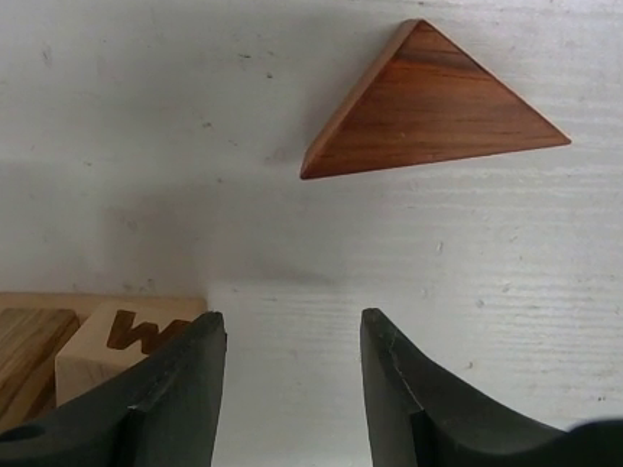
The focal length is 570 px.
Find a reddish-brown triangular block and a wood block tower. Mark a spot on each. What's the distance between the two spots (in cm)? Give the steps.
Reddish-brown triangular block: pixel (431, 106), depth ≈ 11.6 cm
Wood block tower: pixel (6, 360), depth ≈ 13.2 cm
Difference across the image ≈ 11.0 cm
Depth difference = 13.2 − 11.6 = 1.6 cm
Distance = √(difference across the image² + depth difference²) = √(11.0² + 1.6²) = 11.1 cm
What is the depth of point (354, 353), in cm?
17.4
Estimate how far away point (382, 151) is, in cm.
12.1
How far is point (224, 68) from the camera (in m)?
0.144
